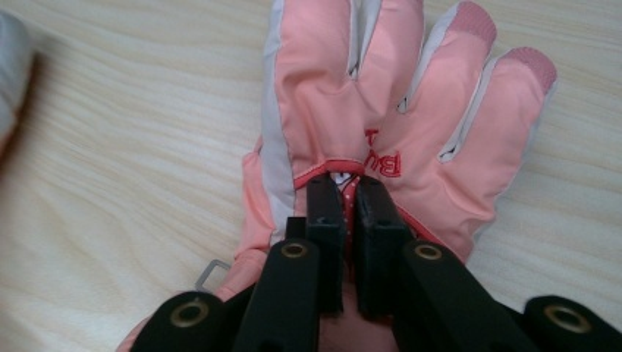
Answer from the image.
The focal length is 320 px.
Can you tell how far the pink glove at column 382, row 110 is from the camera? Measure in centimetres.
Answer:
Estimated at 10.0 cm.
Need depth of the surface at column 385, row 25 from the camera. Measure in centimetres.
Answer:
It's about 9.9 cm away.
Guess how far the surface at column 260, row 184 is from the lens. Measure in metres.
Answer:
The surface at column 260, row 184 sits about 0.114 m away.
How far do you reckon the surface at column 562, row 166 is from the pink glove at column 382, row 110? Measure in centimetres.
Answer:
It's about 9.1 cm.
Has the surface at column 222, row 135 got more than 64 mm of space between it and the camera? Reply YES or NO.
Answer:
YES.
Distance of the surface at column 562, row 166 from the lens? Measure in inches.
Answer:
The depth is 5.2 in.
